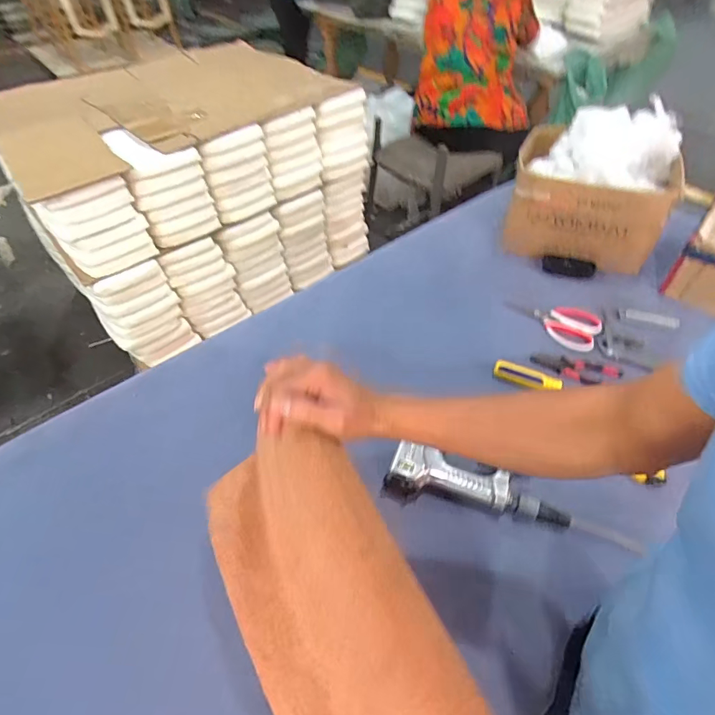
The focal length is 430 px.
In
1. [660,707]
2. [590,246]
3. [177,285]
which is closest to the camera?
[660,707]

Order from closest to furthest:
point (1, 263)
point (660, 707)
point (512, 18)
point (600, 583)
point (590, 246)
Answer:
point (660, 707) < point (600, 583) < point (590, 246) < point (512, 18) < point (1, 263)

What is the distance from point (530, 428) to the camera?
397mm

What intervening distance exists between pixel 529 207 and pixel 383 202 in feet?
5.765

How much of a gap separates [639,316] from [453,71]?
1.578 m

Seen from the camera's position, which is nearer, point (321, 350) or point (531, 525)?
point (531, 525)

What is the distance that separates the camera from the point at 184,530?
0.677 m

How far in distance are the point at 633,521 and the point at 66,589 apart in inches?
29.92

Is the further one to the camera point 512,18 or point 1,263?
point 1,263

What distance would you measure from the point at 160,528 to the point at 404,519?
1.231 feet

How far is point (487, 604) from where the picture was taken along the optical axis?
557 millimetres

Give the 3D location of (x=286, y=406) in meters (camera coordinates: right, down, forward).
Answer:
(-0.064, 0.044, 0.388)

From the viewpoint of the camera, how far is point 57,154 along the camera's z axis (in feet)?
4.833

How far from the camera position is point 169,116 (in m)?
1.544

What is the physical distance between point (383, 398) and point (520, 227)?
735 millimetres

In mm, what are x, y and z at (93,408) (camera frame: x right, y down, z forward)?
(-461, 90, 760)

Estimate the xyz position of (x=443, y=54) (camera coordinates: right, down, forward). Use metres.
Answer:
(0.360, -1.265, 1.814)

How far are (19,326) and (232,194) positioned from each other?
1349 millimetres

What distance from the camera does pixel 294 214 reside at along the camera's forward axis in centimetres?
166.3

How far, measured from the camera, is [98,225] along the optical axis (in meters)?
1.247

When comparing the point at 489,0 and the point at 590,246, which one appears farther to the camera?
the point at 489,0

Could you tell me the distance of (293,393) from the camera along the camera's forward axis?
0.391m

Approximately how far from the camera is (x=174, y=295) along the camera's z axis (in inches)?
59.41
